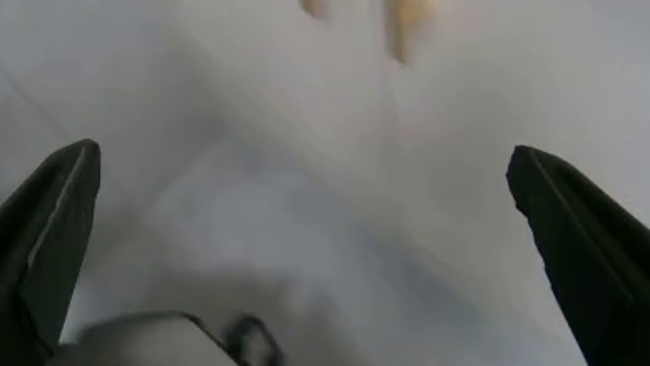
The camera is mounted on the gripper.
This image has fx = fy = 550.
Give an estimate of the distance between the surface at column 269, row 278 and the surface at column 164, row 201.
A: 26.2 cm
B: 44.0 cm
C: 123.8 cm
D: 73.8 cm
A
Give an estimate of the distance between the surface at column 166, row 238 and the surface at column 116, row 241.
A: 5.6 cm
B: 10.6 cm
B
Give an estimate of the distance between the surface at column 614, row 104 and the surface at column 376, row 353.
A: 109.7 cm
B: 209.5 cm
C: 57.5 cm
C
